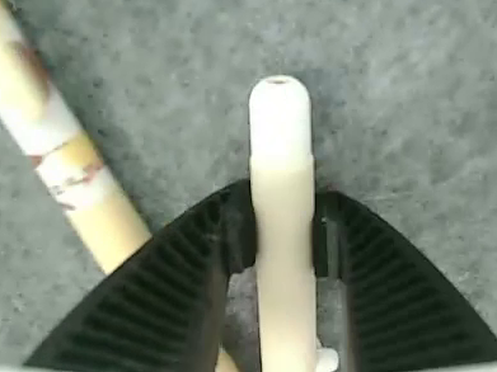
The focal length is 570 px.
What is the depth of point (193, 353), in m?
0.08
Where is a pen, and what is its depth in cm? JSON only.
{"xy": [279, 136], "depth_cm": 10.5}
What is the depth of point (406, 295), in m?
0.09
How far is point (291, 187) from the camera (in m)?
0.11
